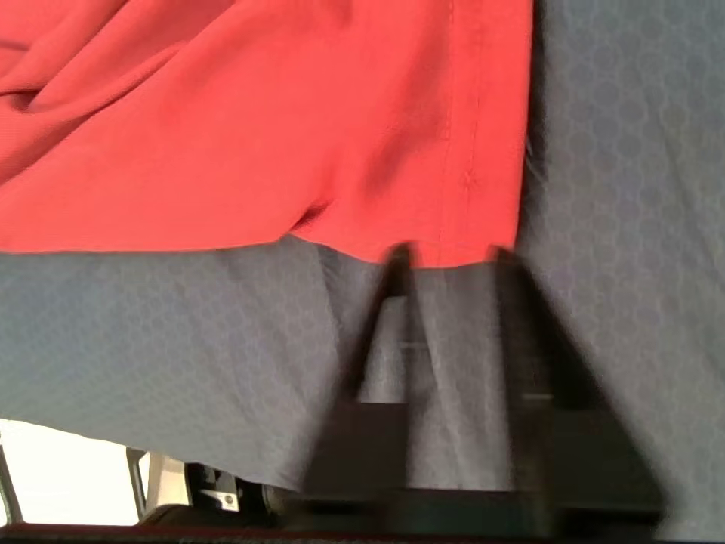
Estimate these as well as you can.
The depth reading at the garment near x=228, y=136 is 17.8 cm.
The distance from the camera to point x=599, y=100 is 13.6 cm.
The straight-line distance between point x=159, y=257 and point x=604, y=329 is 17.8 cm.
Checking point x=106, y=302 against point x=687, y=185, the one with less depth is point x=687, y=185.
